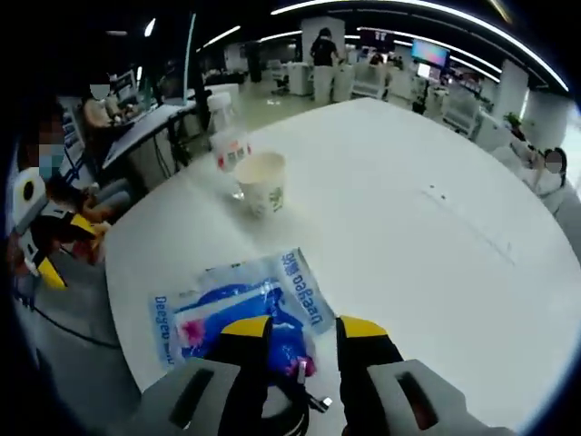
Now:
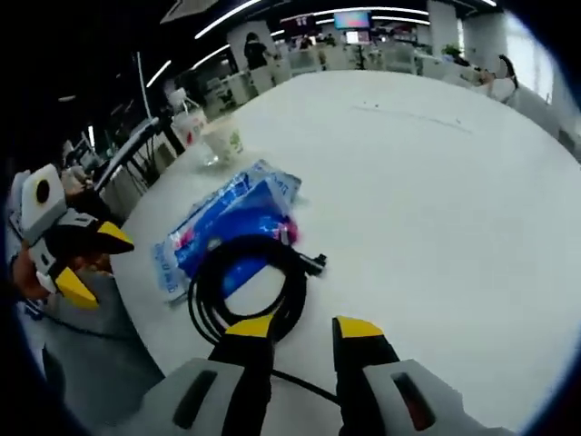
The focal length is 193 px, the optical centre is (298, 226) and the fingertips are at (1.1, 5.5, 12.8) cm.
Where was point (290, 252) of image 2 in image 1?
[302, 389]
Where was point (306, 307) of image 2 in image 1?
[309, 431]
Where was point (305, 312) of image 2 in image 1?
[308, 432]
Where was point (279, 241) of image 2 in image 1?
[294, 378]
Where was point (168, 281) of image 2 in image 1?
[167, 351]
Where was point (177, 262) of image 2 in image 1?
[180, 350]
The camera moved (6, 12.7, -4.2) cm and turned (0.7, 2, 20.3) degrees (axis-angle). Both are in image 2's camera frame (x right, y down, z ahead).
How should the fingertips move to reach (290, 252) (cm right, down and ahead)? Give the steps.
Same point in image 1: (302, 389)
Lens distortion: too large to triangulate
Estimated depth: about 16.8 cm
Right of the camera = (x - centre x) * depth / focal length = (290 - 298) * 16.8 / 193 = -0.7 cm
Down from the camera = (y - centre y) * depth / focal length = (252 - 226) * 16.8 / 193 = 2.3 cm
Offset = (right, down, depth) - fingertips = (-0.7, 2.3, 16.8) - (1.1, 5.5, 12.8) = (-1.8, -3.2, 4.0) cm
Between the fingers? no
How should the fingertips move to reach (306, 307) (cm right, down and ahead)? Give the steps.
Same point in image 1: (309, 431)
Lens distortion: too large to triangulate
Estimated depth: about 15.4 cm
Right of the camera: about 0.6 cm
Down from the camera: about 6.9 cm
Offset = (right, down, depth) - fingertips = (0.6, 6.9, 15.4) - (1.1, 5.5, 12.8) = (-0.5, 1.4, 2.6) cm
Between the fingers? no
